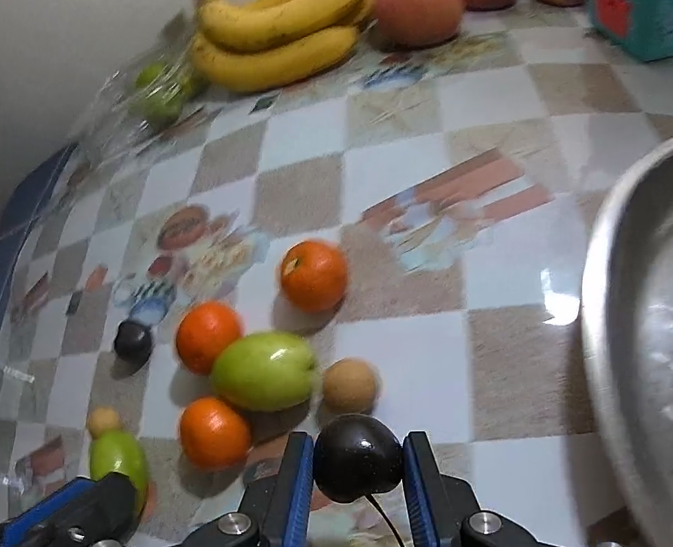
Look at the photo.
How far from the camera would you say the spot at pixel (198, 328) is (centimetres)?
It's 20.4cm away.

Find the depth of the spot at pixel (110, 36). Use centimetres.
44.1cm from the camera.

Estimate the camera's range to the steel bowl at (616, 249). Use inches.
Looks like 5.8in.

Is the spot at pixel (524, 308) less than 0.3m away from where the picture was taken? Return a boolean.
True

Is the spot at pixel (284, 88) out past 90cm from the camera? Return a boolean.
False

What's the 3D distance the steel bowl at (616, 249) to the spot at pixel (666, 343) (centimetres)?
They're about 5.1cm apart.

